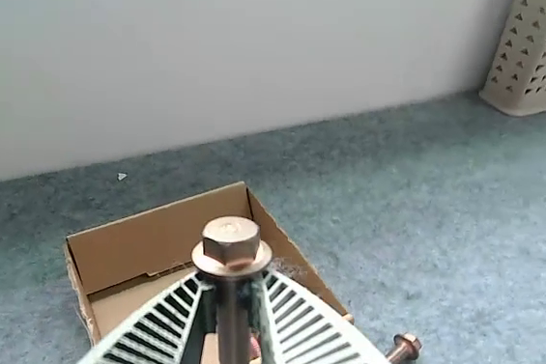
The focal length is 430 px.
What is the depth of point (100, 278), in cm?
34.0
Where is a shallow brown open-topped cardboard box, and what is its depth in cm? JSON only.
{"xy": [124, 260], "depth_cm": 34.4}
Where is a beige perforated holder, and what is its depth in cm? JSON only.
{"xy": [519, 88], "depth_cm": 55.5}
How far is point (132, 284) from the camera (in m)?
0.36
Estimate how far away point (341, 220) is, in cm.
42.1
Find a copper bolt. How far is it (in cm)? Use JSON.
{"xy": [407, 344], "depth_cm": 31.0}
